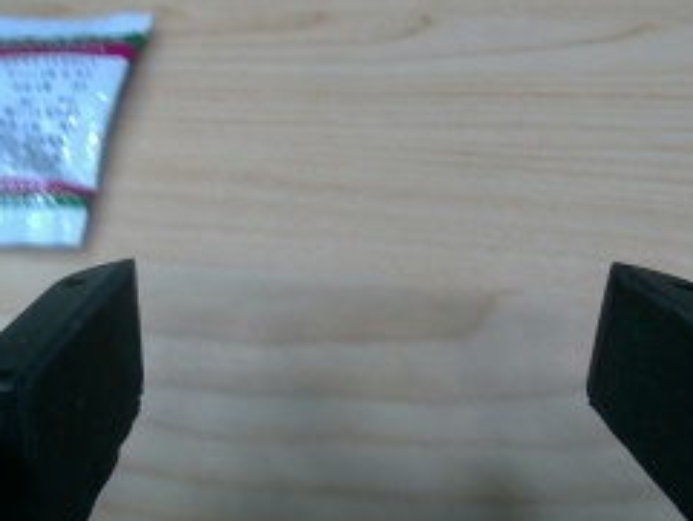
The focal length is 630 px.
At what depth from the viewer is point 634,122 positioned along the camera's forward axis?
173mm

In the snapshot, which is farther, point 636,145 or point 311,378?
point 636,145

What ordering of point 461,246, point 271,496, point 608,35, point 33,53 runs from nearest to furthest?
point 271,496
point 461,246
point 33,53
point 608,35

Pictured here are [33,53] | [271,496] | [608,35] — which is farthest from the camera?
[608,35]

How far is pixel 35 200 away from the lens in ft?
0.481

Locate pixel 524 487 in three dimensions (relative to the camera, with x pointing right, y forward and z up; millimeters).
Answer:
(34, 120, -43)

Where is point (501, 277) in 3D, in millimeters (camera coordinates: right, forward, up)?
(35, 145, -4)

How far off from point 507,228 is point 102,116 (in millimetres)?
106

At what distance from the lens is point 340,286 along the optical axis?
142 mm

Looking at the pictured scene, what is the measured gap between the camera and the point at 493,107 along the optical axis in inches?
6.89

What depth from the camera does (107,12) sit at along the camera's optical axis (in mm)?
195

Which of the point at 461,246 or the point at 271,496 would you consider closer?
the point at 271,496

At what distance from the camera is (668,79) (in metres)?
0.183

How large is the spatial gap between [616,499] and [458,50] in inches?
5.04

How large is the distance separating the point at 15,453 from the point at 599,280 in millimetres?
125

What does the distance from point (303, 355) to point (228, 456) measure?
0.026m

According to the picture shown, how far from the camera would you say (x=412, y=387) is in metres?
0.130

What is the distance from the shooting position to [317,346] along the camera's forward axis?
0.134 metres

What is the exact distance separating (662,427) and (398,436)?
52mm

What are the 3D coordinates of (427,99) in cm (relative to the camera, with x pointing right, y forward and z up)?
(2.2, 17.6, 4.5)

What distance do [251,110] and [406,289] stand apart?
6.9 centimetres

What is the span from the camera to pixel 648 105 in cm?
17.7
